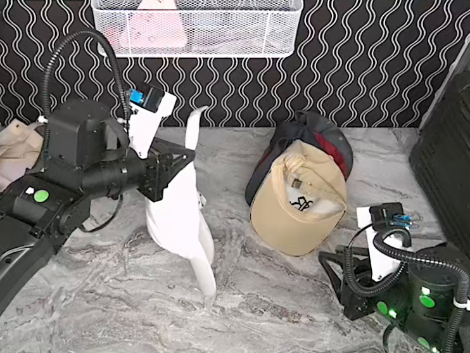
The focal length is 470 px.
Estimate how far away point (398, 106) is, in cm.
121.9
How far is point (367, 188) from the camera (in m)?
1.119
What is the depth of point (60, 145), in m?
0.527
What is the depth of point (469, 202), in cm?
92.8
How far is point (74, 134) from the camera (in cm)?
51.0
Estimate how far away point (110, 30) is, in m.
0.893
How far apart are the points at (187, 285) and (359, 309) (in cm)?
42.4
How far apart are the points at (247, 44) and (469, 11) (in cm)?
50.3
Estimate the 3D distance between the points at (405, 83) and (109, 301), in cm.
87.2
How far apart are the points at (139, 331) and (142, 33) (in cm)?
56.9
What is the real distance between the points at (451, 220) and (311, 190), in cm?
29.7
